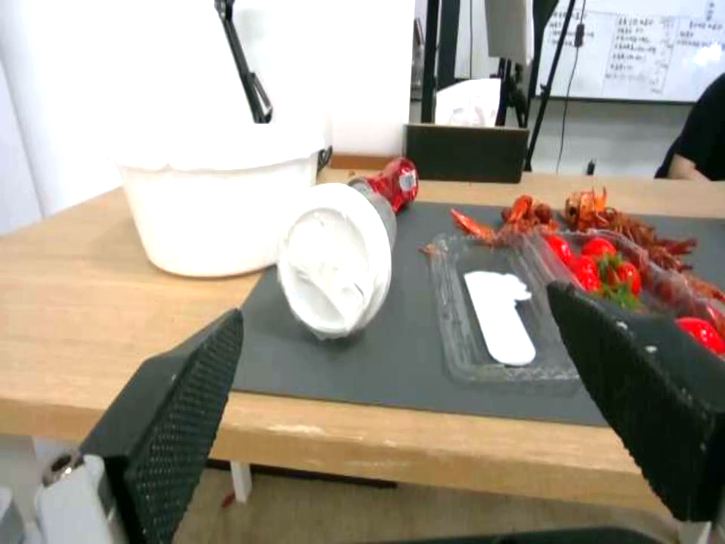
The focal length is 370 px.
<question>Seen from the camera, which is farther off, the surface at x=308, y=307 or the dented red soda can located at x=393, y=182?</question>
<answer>I'd go with the dented red soda can located at x=393, y=182.</answer>
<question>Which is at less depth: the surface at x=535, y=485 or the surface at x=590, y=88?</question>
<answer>The surface at x=535, y=485, I think.</answer>
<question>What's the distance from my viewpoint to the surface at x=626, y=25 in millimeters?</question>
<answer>2153 mm or so.</answer>
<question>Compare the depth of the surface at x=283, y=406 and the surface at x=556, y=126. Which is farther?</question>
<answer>The surface at x=556, y=126 sits farther back.</answer>
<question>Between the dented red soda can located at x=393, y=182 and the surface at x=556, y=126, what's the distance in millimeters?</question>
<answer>About 2509 mm.</answer>
